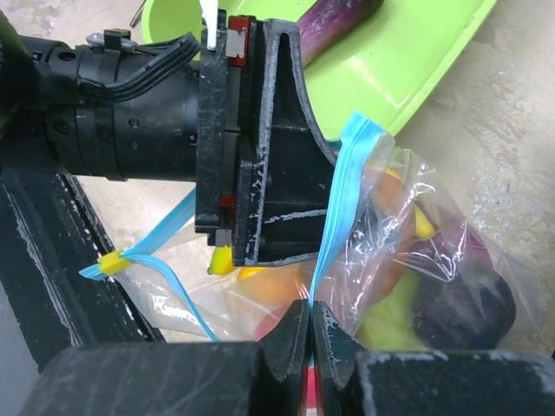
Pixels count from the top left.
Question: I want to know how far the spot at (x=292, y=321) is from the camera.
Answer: The depth is 11.1 cm.

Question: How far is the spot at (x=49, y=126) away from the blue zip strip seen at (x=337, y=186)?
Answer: Somewhere around 11.5 cm.

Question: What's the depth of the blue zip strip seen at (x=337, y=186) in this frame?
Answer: Depth: 16.0 cm.

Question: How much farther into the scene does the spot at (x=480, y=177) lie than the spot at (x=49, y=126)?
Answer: 17.5 cm more distance.

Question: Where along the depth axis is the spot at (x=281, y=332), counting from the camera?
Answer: The spot at (x=281, y=332) sits about 10.1 cm away.

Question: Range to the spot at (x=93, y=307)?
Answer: Somewhere near 40.4 cm.

